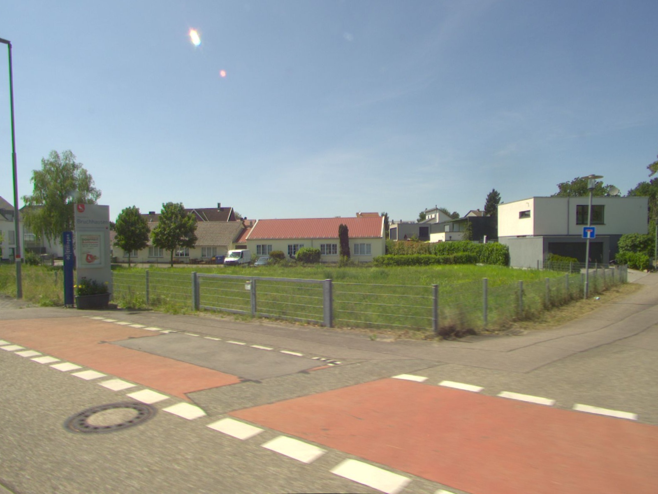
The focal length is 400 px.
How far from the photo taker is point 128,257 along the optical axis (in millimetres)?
65838

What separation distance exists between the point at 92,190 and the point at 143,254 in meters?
14.4

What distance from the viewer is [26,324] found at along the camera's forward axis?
366 inches

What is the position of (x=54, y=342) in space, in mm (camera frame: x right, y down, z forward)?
(-5042, 1684, 7318)

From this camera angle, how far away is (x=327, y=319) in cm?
918

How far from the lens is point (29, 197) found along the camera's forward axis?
158 feet

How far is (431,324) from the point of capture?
819 cm

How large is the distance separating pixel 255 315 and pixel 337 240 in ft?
161

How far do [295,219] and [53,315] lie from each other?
55.6 meters

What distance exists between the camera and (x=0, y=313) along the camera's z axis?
422 inches

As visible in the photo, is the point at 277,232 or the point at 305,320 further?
the point at 277,232

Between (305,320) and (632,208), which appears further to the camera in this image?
(632,208)

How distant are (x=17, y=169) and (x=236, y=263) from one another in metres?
35.8

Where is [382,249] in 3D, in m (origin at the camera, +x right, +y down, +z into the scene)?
(7.78, 0.31, 59.30)

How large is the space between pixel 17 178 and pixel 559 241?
1473 inches

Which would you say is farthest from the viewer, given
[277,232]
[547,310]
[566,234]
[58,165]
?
[277,232]

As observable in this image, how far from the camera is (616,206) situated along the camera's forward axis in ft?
137

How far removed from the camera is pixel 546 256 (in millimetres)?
35035

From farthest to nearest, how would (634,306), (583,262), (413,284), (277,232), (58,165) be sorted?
(277,232) > (58,165) > (583,262) > (413,284) > (634,306)

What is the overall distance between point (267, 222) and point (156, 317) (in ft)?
183

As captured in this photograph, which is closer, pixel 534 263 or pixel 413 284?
pixel 413 284

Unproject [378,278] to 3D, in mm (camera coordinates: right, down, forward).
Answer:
(3436, 2089, 27932)

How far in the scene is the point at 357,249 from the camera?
59.2 metres
